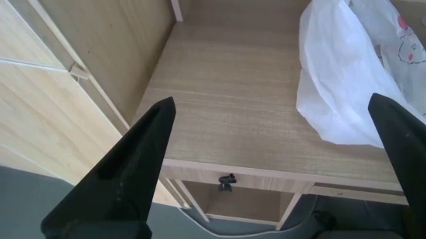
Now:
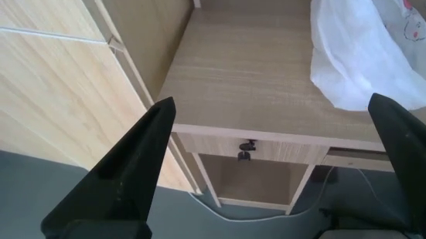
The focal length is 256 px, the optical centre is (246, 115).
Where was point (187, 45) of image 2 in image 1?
[166, 64]
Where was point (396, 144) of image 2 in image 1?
on the gripper
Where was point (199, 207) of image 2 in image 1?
[187, 222]
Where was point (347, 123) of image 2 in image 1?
[335, 158]
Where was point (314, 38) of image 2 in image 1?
[302, 59]
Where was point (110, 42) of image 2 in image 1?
[71, 70]
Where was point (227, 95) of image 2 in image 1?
[206, 123]
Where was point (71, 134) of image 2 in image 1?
[47, 152]
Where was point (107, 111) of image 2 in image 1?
[80, 134]
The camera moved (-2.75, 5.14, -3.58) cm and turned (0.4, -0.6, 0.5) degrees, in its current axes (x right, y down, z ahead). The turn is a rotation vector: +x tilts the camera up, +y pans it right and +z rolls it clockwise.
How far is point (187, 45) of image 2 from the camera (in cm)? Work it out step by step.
Same point in image 1: (166, 64)
Lens distortion: small
Without the rotation = (166, 64) rotated by (-0.4, 0.6, -0.5) degrees = (169, 67)
Parallax in y = 67 − 45 = 22 px
Pixels from centre = 67 − 115 = -48 px
Depth = (focal length × move down − pixels from centre × move ahead) ÷ parallax = (256 × 5.14 − (-48) × (-3.58)) ÷ 22 = (1315.84 − 171.84) ÷ 22 = 1144 ÷ 22 = 52.0 cm
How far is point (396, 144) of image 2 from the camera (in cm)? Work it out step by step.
Same point in image 1: it moves with the camera, so can't triangulate
Estimated depth ≈ 10.6 cm
